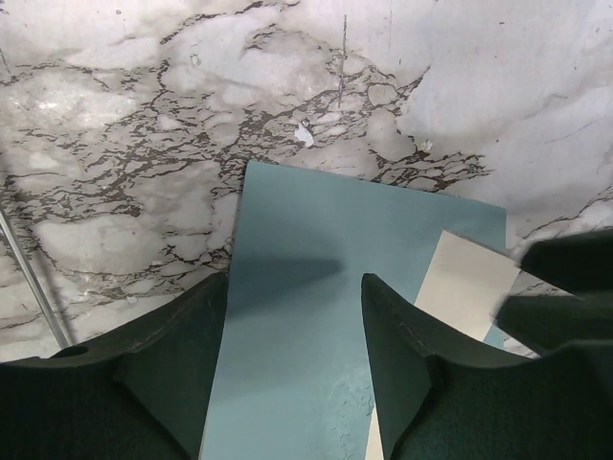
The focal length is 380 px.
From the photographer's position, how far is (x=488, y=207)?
182 millimetres

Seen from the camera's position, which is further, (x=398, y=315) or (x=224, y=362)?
(x=224, y=362)

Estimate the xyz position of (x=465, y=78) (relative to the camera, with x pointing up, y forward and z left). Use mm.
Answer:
(66, 157, -66)

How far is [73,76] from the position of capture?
11.7 centimetres

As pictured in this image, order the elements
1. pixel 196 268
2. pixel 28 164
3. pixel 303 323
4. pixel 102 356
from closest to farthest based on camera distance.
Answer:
pixel 102 356, pixel 28 164, pixel 196 268, pixel 303 323

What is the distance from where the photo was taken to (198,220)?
5.64 inches

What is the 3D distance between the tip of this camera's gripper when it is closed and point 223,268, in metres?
0.029

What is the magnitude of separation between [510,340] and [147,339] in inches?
8.27

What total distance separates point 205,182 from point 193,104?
0.090ft

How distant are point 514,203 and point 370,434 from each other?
14.3 centimetres

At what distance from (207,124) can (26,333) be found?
0.336ft

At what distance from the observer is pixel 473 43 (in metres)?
0.154

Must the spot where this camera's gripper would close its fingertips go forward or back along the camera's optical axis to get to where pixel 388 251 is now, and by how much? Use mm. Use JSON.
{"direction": "forward", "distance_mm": 22}

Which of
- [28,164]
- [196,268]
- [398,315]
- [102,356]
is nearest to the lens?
[102,356]

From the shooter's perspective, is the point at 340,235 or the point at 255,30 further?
the point at 340,235

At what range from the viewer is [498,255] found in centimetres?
19.0

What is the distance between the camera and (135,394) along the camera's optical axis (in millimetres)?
71

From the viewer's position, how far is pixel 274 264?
0.157 m

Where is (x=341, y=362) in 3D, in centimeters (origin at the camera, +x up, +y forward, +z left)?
(-6.2, 18.2, -1.5)

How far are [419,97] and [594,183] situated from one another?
0.395 ft

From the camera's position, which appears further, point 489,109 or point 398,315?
point 489,109

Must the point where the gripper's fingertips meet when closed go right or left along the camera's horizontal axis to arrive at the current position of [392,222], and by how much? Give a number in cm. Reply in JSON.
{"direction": "right", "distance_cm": 4.3}

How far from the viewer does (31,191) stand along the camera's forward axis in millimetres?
124

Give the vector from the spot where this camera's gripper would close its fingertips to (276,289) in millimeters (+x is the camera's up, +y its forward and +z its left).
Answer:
(-5, 12, 8)

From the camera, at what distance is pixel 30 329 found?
137 millimetres

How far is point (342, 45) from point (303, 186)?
5.4cm

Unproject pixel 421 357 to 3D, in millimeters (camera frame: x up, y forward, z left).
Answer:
(-23, 70, -21)
